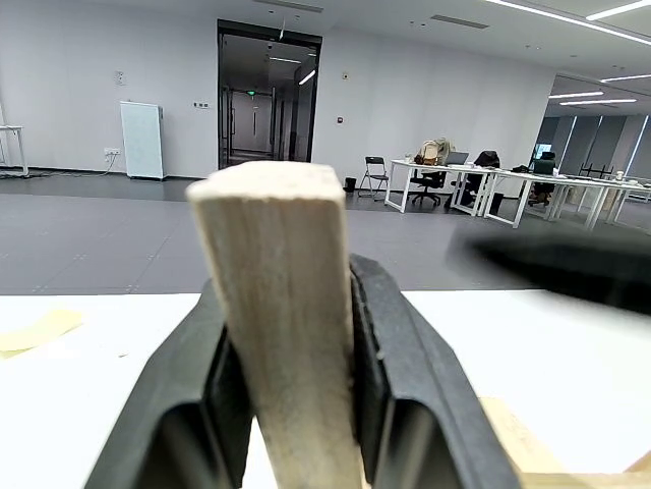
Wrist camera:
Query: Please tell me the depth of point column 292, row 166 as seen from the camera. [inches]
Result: 2.7 inches
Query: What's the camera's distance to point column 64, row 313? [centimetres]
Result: 37.7 centimetres
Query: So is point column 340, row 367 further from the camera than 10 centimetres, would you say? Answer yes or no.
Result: no
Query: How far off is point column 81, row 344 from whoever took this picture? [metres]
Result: 0.333 metres
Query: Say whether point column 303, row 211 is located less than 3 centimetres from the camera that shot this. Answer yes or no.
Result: no
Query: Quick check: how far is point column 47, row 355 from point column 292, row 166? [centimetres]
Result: 38.6 centimetres
